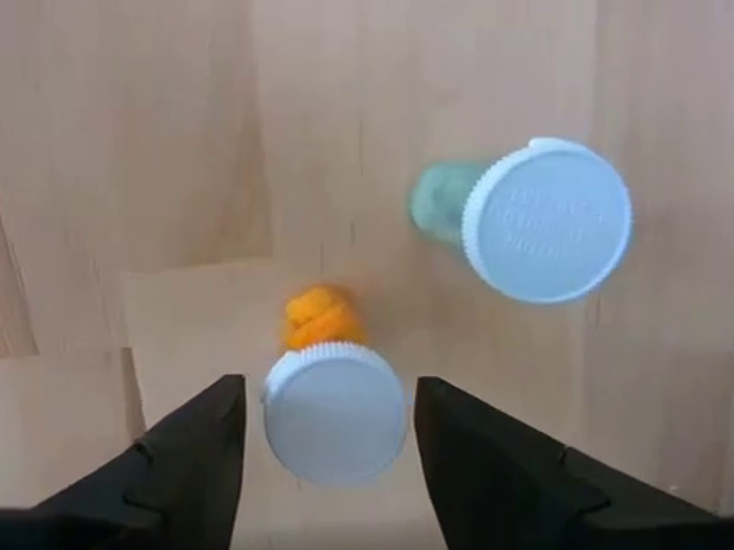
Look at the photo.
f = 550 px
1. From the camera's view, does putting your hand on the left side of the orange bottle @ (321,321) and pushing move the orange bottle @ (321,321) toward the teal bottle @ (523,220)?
yes
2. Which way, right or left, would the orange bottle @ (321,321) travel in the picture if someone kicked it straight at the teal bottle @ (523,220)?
right
